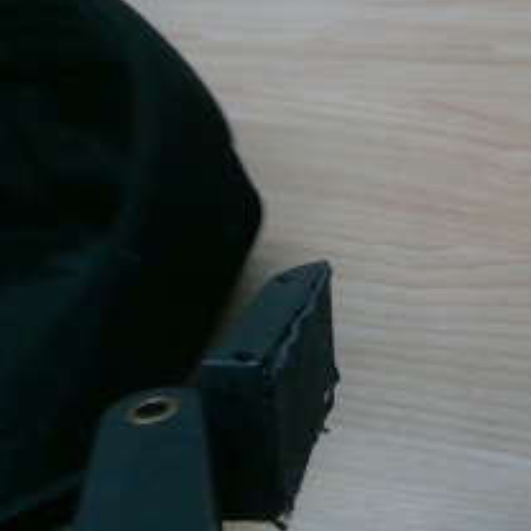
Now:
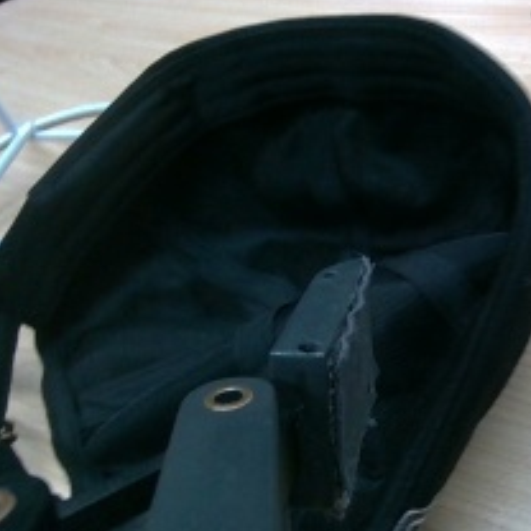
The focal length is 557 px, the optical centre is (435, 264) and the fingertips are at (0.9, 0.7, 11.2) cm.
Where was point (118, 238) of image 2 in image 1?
out of view
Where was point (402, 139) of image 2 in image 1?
[98, 114]
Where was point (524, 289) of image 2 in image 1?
[126, 267]
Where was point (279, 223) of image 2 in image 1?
out of view
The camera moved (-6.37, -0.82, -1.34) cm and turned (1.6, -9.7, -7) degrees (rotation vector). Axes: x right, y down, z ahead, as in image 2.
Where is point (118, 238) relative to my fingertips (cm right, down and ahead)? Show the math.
In image 1: out of view, so can't triangulate
Depth by eye: about 22.6 cm
Right of the camera = (x - centre x) * depth / focal length = (118 - 435) * 22.6 / 557 = -12.9 cm
Down from the camera = (y - centre y) * depth / focal length = (238 - 264) * 22.6 / 557 = -1.1 cm
From the fingertips = (right, down, depth) - fingertips = (-12.9, -1.1, 22.6) - (0.9, 0.7, 11.2) = (-13.8, -1.8, 11.4) cm
Between the fingers? no
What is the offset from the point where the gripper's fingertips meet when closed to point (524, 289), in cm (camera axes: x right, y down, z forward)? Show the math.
In image 1: (126, 267)
Lens distortion: small
Corrected for the turn = (126, 267) rotated by (-1.6, 9.7, 7) degrees = (240, 252)
Disparity in x = 240 - 524 = -284 px
Pixels from centre = 240 - 435 = -195 px
Depth = (focal length * move right - pixels from centre * move ahead) / disparity = (557 * (-6.37) - (-195) * (-1.34)) / (-284) = (-3548.09 - 261.3) / (-284) = -3809.39 / (-284) = 13.4 cm
Right of the camera = (x - centre x) * depth / focal length = (524 - 435) * 13.4 / 557 = 2.1 cm
Down from the camera = (y - centre y) * depth / focal length = (289 - 264) * 13.4 / 557 = 0.6 cm
From the fingertips = (right, down, depth) - fingertips = (2.1, 0.6, 13.4) - (0.9, 0.7, 11.2) = (1.2, -0.1, 2.2) cm
Between the fingers? no
